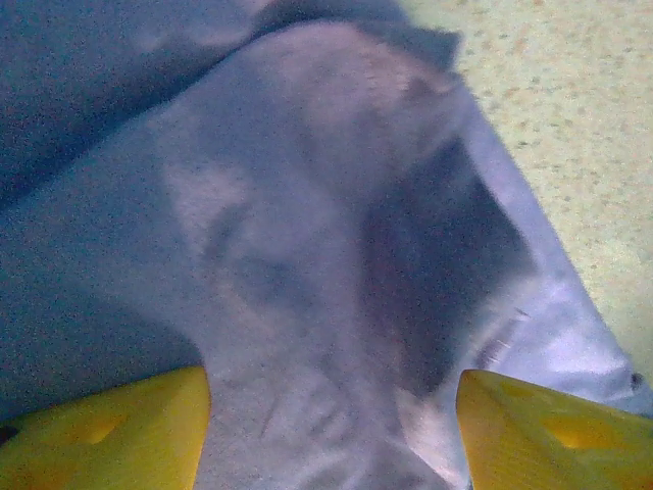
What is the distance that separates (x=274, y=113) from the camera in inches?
3.73

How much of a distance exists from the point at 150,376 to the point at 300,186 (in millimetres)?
56

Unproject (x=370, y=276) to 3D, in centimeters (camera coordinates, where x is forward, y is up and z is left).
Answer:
(11.6, -0.9, -1.3)

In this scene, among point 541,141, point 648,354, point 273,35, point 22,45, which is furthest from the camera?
point 648,354

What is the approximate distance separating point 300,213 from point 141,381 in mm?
53

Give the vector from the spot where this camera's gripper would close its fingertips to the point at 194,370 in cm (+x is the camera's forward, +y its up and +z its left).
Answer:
(-0.6, 0.7, 3.0)

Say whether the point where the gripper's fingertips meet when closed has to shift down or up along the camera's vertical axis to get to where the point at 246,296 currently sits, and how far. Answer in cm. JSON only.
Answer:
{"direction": "up", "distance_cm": 2.2}

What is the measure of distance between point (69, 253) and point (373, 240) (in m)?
0.07

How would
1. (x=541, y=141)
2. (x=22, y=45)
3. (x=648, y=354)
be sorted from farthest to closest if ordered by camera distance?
(x=648, y=354)
(x=541, y=141)
(x=22, y=45)

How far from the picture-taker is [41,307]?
7.3 cm

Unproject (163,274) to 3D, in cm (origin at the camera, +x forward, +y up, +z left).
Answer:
(8.1, -0.6, 3.3)

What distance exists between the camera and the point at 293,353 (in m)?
0.11

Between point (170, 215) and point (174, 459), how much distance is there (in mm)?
48

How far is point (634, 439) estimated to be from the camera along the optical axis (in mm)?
61

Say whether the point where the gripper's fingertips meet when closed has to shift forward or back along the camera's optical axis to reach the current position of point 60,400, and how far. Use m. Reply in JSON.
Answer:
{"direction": "back", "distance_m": 0.017}

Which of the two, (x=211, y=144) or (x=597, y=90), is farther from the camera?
(x=597, y=90)

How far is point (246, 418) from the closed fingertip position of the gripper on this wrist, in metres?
0.03

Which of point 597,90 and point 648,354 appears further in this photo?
point 648,354

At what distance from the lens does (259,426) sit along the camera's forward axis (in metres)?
0.10

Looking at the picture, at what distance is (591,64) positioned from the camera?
176 millimetres

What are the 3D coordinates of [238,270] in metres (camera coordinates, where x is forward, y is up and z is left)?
(0.092, -0.006, 0.020)

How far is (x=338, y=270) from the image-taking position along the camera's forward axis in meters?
0.11

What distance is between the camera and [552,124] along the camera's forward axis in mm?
169

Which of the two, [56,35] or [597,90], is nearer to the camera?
[56,35]

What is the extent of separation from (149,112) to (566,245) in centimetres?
21.0

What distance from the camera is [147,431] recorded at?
65mm

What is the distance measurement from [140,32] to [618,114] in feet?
0.76
